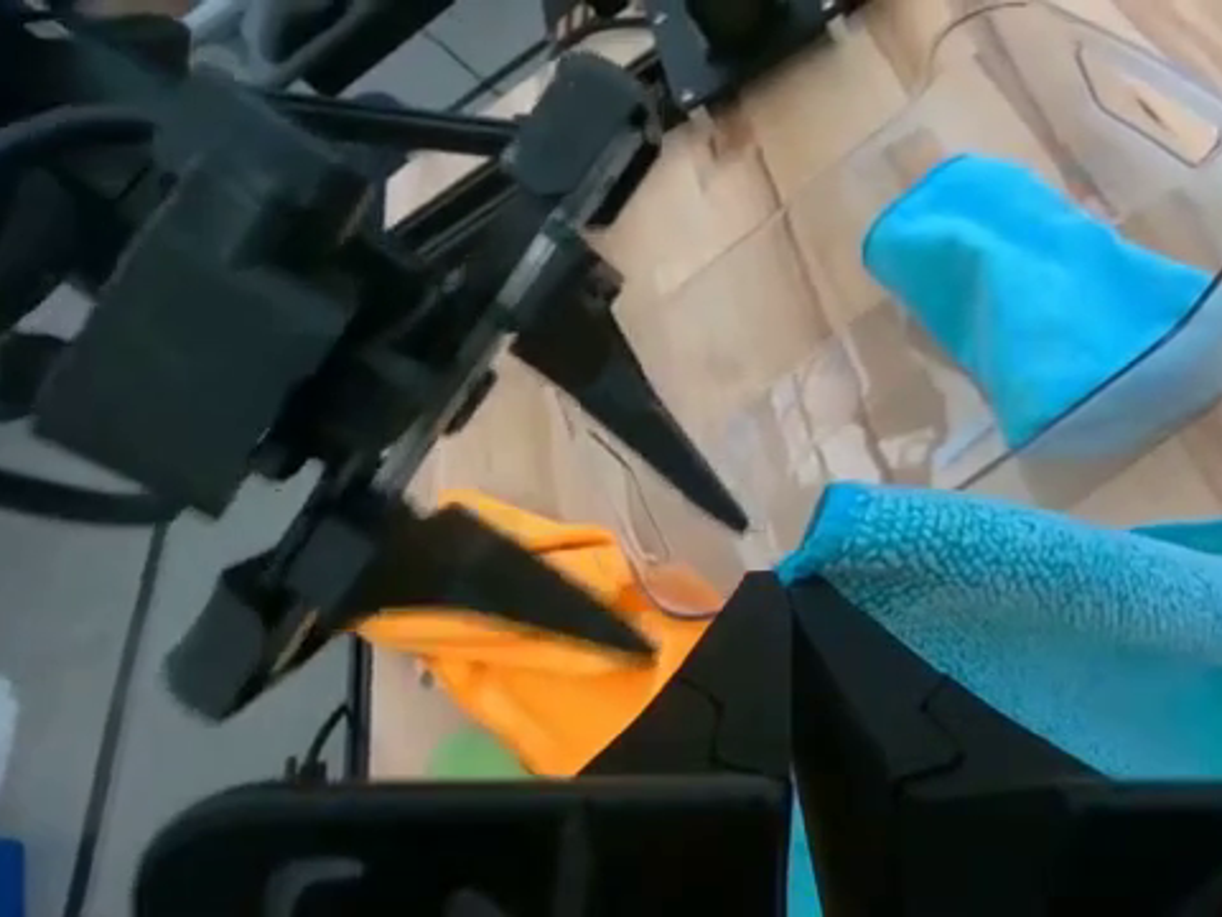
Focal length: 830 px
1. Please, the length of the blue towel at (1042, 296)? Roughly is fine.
About 0.16 meters.
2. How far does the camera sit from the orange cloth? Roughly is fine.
About 0.42 meters.
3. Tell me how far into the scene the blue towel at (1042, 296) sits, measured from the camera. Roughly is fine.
About 0.33 meters.
